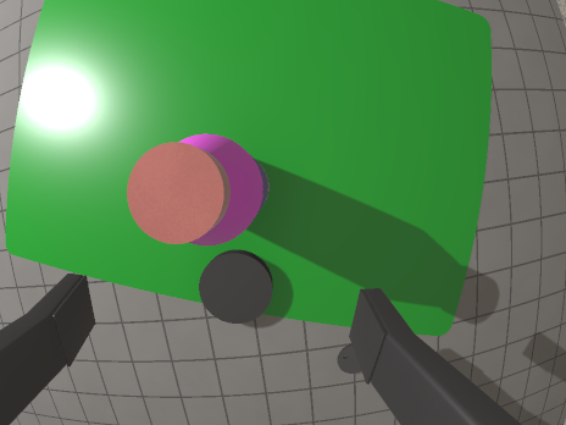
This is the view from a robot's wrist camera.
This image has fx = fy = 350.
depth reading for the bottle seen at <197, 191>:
98 millimeters
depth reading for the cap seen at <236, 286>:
233 millimeters
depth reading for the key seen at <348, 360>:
250 millimeters
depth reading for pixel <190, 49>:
232 millimeters
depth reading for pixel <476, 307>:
251 millimeters
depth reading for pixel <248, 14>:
230 millimeters
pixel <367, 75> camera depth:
235 millimeters
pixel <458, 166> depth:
241 millimeters
